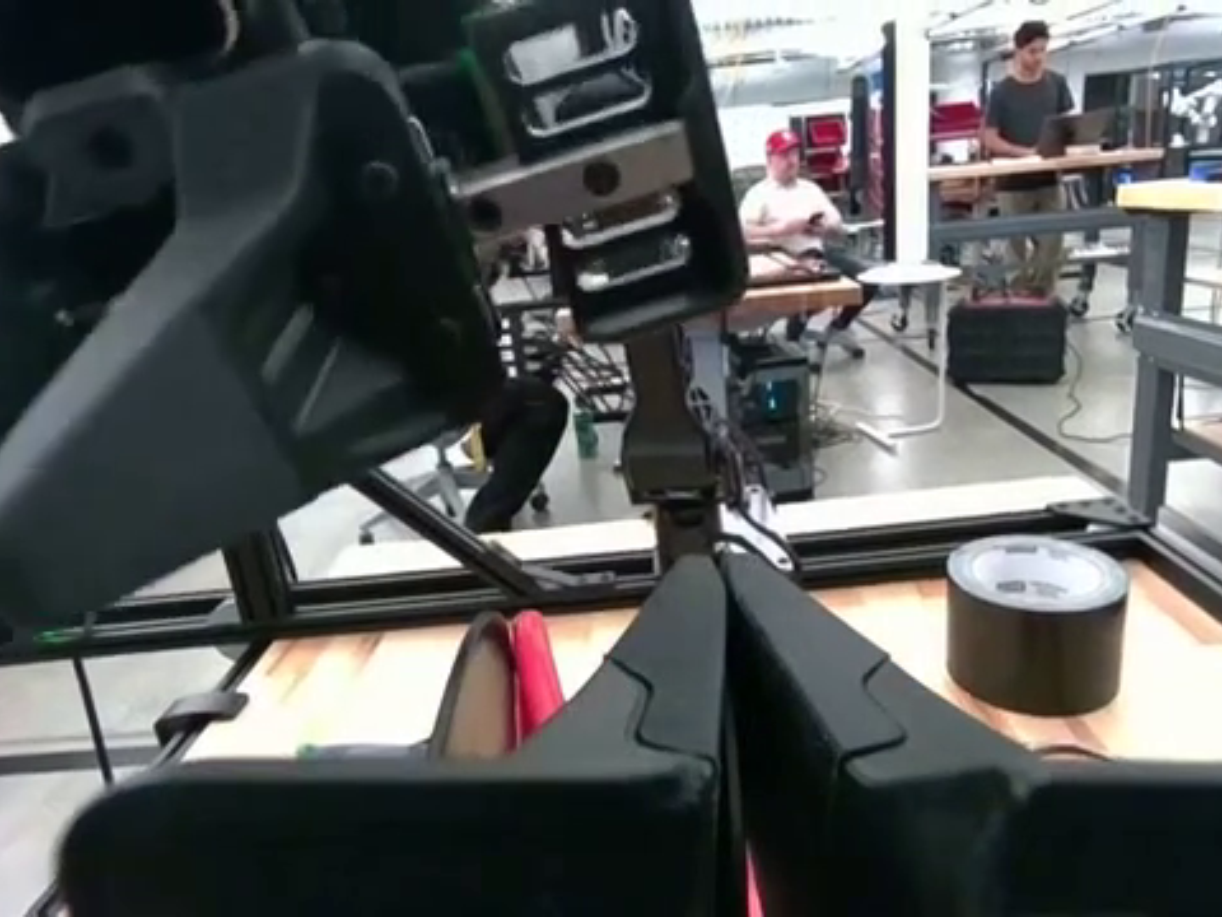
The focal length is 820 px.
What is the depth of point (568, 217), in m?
0.140
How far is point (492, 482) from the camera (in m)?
2.512
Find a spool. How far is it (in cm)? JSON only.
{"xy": [1037, 587], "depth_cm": 50.5}
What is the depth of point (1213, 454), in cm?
177.6
